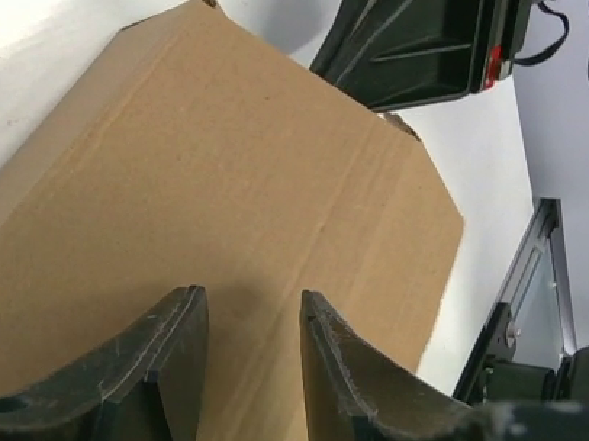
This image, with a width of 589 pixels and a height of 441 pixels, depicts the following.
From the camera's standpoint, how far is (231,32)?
0.621 feet

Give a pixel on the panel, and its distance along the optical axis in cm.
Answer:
(251, 305), 16.4 cm

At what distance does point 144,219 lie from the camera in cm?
15.7

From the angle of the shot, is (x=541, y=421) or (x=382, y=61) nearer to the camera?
(x=541, y=421)

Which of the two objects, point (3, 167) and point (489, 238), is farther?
point (489, 238)

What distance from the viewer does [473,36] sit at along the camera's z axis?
255mm

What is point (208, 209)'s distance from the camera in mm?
167

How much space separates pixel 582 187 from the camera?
719 mm

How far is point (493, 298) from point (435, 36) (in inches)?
16.02

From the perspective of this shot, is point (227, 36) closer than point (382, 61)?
Yes

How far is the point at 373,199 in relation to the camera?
0.635ft

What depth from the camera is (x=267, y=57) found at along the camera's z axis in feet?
0.630

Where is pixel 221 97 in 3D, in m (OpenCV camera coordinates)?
(-0.023, -0.039, 0.180)

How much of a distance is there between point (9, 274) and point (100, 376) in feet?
0.216

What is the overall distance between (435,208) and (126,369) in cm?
14.9

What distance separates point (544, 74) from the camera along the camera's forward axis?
2.186 ft

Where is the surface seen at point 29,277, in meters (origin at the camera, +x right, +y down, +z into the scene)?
(-0.066, 0.014, 0.137)

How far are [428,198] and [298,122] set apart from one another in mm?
57
